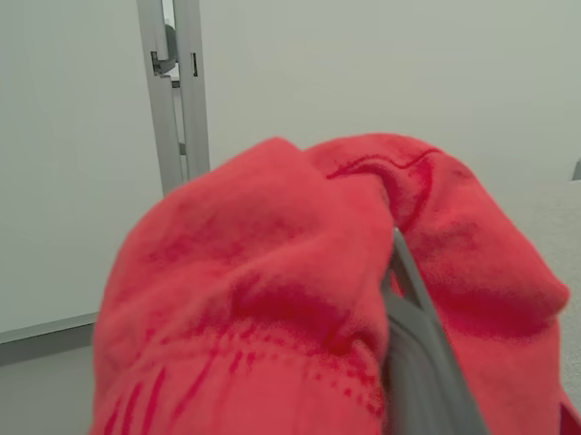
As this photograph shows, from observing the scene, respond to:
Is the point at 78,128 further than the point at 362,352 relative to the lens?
Yes

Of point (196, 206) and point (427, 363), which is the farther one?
point (196, 206)

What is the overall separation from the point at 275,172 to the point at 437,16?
851 mm

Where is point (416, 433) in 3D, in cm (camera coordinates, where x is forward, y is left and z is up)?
(5.9, -1.6, -2.8)

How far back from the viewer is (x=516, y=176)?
3.460 ft

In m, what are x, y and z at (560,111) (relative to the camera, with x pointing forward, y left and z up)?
(1.015, -0.630, 0.247)

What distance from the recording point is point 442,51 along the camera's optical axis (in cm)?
84.9

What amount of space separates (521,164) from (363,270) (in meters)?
1.118

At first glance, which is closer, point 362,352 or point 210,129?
point 362,352

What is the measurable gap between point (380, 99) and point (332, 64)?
0.120m

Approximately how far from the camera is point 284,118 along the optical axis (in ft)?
2.662

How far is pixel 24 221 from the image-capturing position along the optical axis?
74.8cm

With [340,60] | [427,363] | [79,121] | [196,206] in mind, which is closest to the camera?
[427,363]

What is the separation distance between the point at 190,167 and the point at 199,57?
176 mm

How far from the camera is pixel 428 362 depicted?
0.067m

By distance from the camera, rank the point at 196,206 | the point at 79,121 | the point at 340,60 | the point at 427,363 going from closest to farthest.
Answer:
the point at 427,363
the point at 196,206
the point at 79,121
the point at 340,60

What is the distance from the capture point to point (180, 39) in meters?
0.710

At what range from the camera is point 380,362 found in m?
0.071

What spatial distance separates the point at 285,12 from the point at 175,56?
18.4 centimetres

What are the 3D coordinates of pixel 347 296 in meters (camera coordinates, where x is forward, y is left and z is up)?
(0.071, -0.009, -0.012)

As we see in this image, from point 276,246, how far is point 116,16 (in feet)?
2.273

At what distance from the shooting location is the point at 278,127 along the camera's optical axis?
805 mm

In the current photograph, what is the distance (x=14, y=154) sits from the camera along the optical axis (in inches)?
27.64
